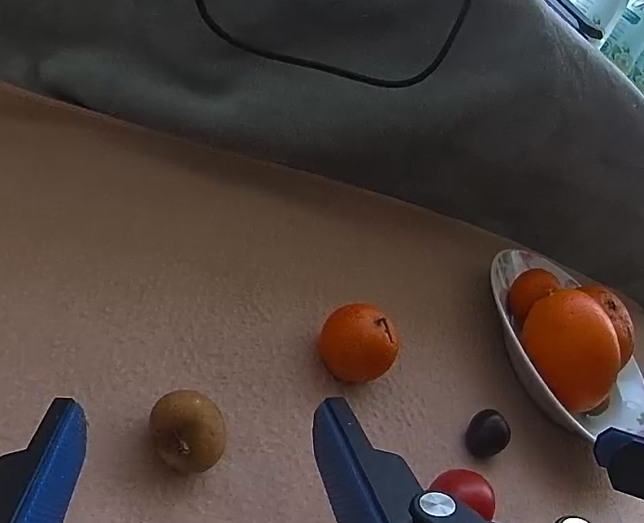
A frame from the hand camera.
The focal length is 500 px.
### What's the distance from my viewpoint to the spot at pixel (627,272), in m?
Estimated at 0.481m.

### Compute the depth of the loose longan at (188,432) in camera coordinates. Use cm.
I'd say 15.1cm.

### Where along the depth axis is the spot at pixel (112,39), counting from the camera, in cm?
25.2cm or so.

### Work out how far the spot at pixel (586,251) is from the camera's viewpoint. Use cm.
About 44.5cm.

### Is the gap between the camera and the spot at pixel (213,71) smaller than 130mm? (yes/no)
No

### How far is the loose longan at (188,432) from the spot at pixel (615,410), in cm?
About 32.0cm apart.

